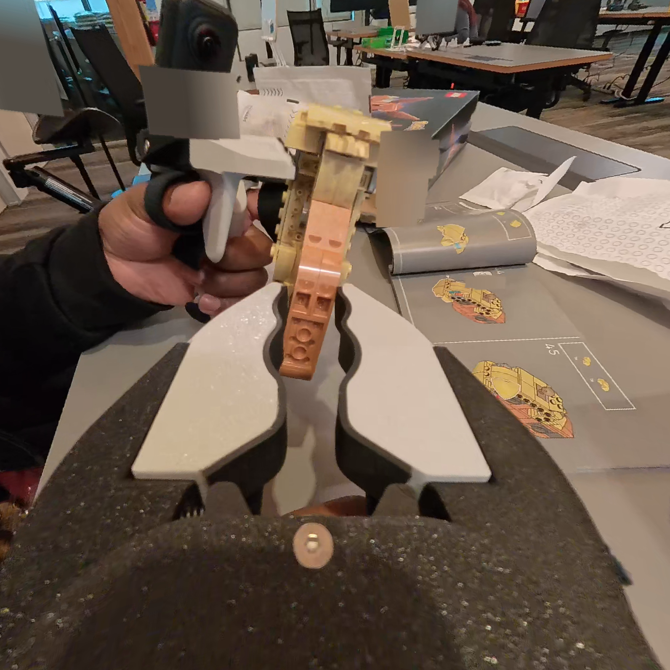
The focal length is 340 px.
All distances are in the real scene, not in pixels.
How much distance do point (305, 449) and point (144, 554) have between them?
0.16 meters

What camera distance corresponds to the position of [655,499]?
0.621ft

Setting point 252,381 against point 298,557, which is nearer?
point 298,557

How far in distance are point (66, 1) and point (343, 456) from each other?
6168mm

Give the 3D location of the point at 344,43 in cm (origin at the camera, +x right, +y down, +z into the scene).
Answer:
(9.4, -330.4, 362.4)

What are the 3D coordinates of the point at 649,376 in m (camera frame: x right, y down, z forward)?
(0.205, 0.026, 0.241)

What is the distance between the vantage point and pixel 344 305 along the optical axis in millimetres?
115

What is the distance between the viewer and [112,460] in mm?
63

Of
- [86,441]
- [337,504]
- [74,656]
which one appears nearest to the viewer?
[74,656]

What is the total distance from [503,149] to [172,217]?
1.904 ft

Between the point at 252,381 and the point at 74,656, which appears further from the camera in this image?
the point at 252,381

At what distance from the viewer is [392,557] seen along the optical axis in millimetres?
52

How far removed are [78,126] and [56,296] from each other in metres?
0.41

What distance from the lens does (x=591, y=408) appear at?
0.22 metres

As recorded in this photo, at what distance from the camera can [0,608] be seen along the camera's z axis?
46 millimetres

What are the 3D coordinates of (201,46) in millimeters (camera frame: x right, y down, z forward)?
(-83, -179, 192)

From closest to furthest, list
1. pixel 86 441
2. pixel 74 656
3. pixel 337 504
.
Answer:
pixel 74 656 → pixel 86 441 → pixel 337 504

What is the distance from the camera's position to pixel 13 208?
2.46m

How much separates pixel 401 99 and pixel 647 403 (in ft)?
1.71

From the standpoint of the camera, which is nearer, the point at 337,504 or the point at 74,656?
the point at 74,656

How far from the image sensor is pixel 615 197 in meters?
0.38

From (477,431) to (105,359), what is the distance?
27.6 centimetres

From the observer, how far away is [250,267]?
218 millimetres
